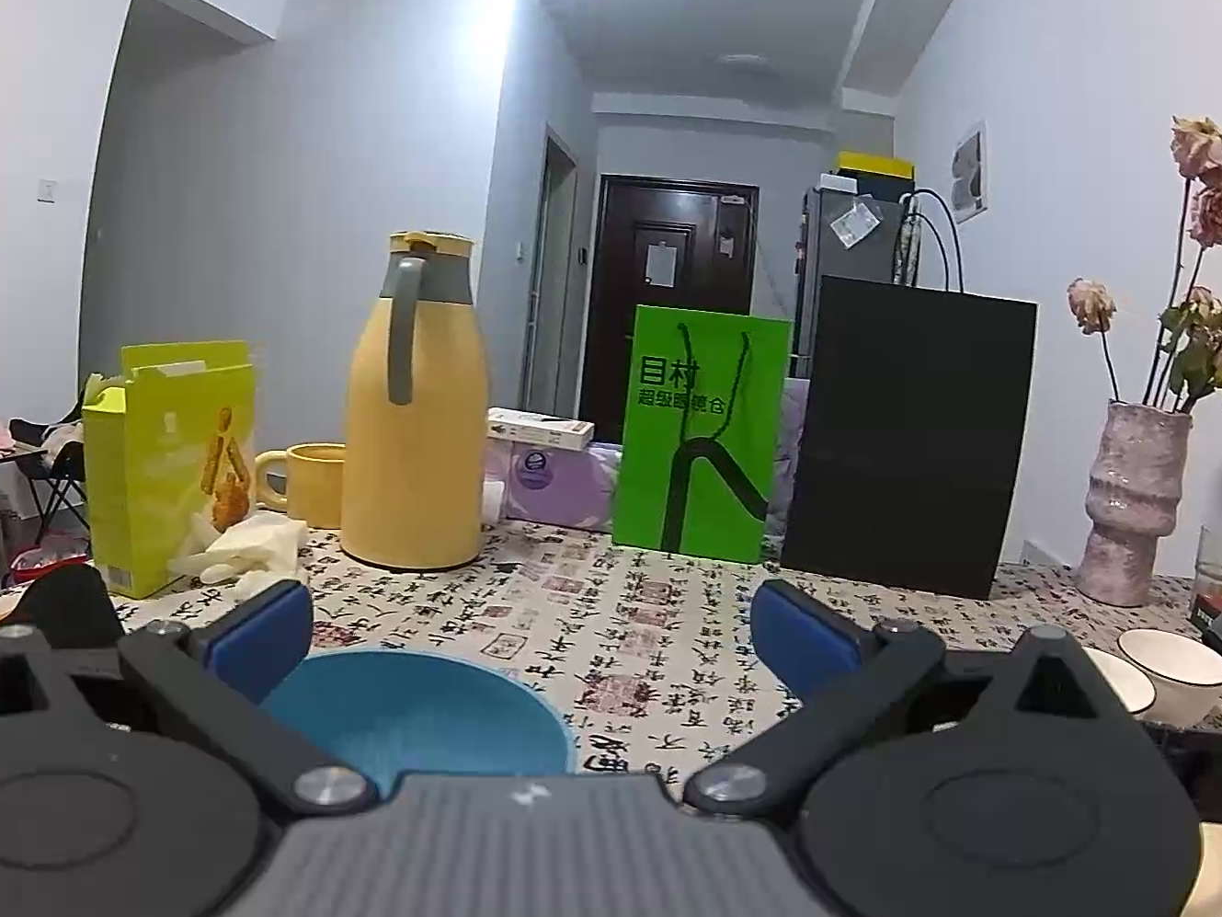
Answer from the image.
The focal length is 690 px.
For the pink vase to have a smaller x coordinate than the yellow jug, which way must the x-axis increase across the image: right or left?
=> left
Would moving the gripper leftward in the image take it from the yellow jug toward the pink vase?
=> no
